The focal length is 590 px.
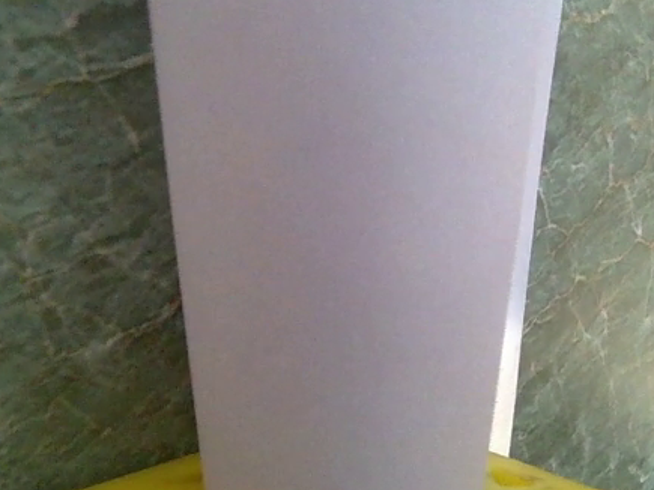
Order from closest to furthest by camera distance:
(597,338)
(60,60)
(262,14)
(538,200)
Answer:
(262,14)
(60,60)
(538,200)
(597,338)

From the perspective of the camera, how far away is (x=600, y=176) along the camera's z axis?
131 millimetres

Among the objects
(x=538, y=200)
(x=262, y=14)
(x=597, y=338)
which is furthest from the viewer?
(x=597, y=338)

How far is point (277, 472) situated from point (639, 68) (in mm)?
121

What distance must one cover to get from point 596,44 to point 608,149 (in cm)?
2.4

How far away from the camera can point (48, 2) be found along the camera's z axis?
0.204 feet

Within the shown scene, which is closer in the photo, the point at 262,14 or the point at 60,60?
the point at 262,14

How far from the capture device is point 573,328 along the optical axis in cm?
14.1

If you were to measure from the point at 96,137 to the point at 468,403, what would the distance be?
0.163 feet

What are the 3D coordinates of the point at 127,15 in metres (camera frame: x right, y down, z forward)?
(-0.022, -0.026, 0.067)

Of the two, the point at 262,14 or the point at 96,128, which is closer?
the point at 262,14

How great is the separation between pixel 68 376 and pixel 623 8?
0.401 feet

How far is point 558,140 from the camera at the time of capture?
4.67 inches

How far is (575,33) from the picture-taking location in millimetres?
113

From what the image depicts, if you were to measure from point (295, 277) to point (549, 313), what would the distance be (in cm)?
9.9

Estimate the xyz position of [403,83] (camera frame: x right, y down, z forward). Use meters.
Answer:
(0.006, -0.012, 0.045)

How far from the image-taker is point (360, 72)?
4.4cm

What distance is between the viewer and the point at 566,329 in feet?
0.455

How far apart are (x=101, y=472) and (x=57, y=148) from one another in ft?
0.141

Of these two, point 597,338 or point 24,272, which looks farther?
point 597,338

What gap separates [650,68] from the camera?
132 mm

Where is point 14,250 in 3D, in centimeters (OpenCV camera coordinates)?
(-3.5, 0.1, 6.6)

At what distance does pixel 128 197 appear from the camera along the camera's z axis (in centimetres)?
7.2
